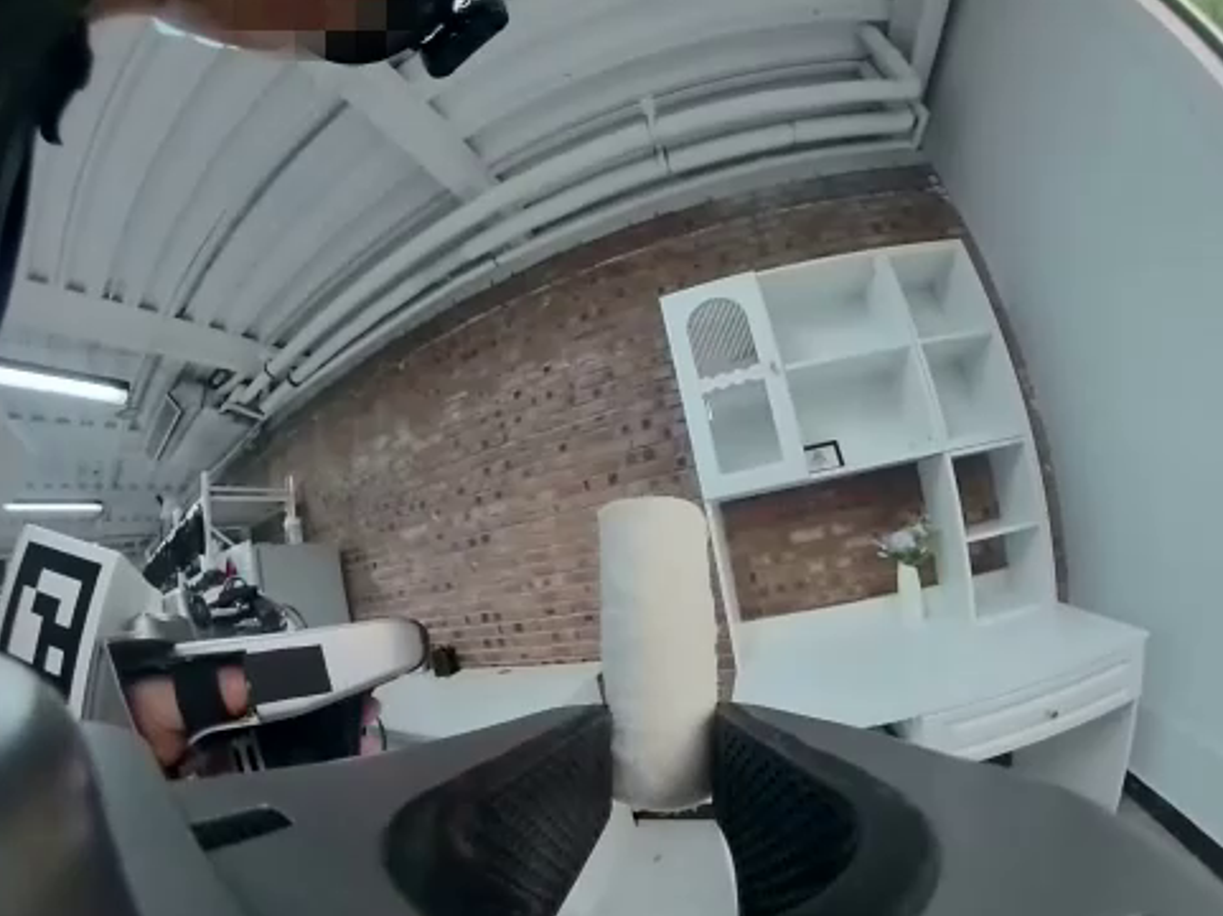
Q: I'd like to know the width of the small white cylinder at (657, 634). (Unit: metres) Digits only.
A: 0.033
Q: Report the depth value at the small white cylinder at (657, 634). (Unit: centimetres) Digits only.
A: 10.3
